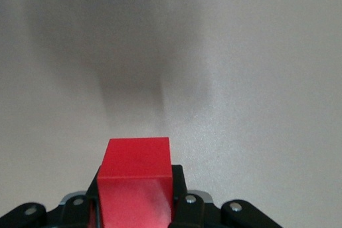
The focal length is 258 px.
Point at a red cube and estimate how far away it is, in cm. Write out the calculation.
Pixel: (137, 183)
Edges: (98, 186), (172, 184)
Size in pixels = √((172 - 98)² + (186 - 184)²) = 74 px
True size ≈ 3.4 cm
Depth = focal length × true size / size in pixels = 258 × 3.4 / 74 = 11.9 cm
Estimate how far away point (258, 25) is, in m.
0.208
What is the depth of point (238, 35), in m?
0.210
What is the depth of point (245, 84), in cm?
21.6
